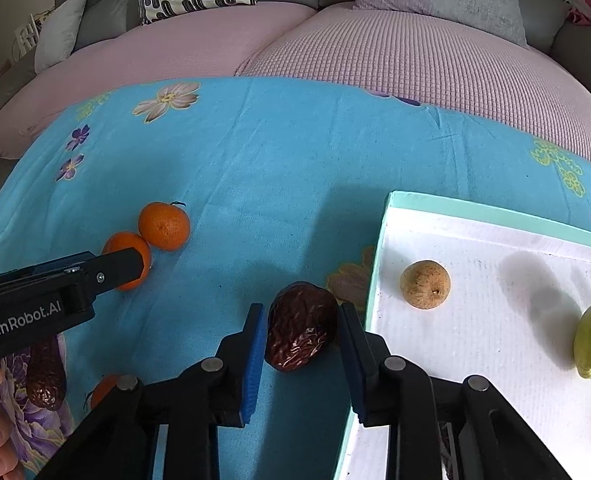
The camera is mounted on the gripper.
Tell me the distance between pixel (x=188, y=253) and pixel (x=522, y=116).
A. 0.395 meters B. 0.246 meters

A. 0.395 meters

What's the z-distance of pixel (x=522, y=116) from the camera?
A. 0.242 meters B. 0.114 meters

A. 0.242 meters

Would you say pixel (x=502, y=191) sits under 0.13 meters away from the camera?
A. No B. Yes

A. No

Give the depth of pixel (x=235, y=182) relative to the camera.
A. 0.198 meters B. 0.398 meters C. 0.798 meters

A. 0.198 meters

